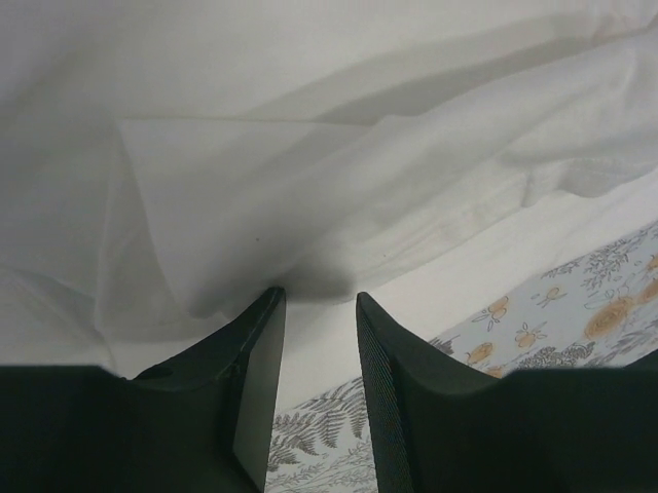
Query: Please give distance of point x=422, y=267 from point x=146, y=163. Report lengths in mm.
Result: 117 mm
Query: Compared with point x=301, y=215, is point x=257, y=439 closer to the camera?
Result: yes
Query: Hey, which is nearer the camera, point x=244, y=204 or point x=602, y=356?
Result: point x=244, y=204
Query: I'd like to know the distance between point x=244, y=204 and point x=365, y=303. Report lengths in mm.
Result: 50 mm
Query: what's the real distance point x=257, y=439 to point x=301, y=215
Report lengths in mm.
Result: 74 mm
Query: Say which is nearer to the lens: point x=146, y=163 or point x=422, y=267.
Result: point x=146, y=163
